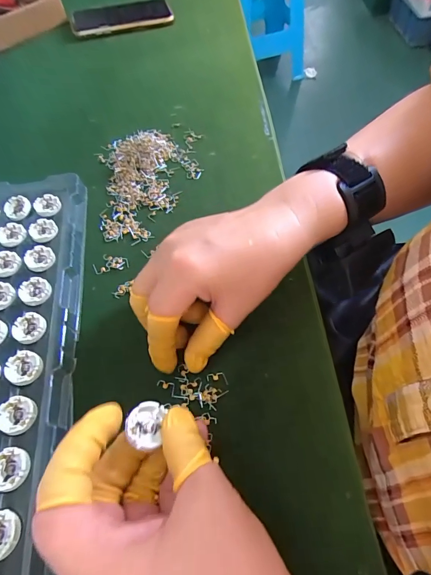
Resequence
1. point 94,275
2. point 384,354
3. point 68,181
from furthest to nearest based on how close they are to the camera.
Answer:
point 68,181 → point 94,275 → point 384,354

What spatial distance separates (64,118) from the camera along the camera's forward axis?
0.427m

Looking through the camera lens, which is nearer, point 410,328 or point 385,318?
point 410,328

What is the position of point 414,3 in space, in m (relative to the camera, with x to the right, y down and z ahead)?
(1.106, -1.584, 1.974)

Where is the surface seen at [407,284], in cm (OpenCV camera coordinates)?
(11.1, -0.2, 20.4)

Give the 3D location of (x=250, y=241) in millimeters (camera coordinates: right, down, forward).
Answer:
(20, -26, 203)

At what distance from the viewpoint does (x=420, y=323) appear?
0.614ft

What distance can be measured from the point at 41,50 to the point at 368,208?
52.5cm

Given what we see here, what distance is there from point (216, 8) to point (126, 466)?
3.154ft

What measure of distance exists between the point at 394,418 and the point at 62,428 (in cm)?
19.8

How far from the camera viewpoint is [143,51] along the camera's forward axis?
1.850 ft

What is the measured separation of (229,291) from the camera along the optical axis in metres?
0.210

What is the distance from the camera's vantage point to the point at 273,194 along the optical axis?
237mm

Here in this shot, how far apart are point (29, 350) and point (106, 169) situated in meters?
0.204

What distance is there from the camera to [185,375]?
0.799 ft

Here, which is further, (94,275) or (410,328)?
(94,275)

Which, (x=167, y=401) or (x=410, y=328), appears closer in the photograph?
(x=410, y=328)

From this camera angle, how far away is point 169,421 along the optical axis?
17.6 cm

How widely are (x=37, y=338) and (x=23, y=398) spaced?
0.043 m

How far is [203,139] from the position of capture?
0.383m

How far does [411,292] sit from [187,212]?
20.4 centimetres

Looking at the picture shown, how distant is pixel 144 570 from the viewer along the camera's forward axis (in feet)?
0.410

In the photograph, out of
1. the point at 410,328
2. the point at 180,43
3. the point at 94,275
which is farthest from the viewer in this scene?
the point at 180,43
